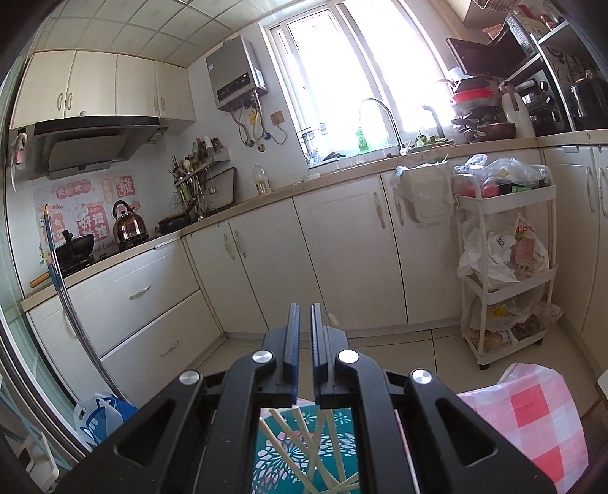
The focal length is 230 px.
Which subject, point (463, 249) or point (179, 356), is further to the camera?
point (179, 356)

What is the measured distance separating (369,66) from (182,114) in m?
1.45

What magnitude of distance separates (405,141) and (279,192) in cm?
85.5

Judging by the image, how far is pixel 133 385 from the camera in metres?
0.76

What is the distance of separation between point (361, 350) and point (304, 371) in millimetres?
280

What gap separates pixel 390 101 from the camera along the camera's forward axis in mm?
1195

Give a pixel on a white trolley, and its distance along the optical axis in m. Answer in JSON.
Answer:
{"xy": [505, 266], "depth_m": 0.528}

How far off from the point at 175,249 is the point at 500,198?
1.49 meters

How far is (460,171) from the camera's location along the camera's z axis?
0.56 metres

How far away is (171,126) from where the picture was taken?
146.4 centimetres

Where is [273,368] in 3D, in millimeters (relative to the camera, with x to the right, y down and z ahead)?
(-12, 42, 78)

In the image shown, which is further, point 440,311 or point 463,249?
point 440,311

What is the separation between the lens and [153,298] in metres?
1.02

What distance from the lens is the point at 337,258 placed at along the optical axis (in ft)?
3.22

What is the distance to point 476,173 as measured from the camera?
1.621ft

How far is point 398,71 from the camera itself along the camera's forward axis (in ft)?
3.60

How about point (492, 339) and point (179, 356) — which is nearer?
point (492, 339)

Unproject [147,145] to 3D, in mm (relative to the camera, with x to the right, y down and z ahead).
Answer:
(-1360, -933, 1509)
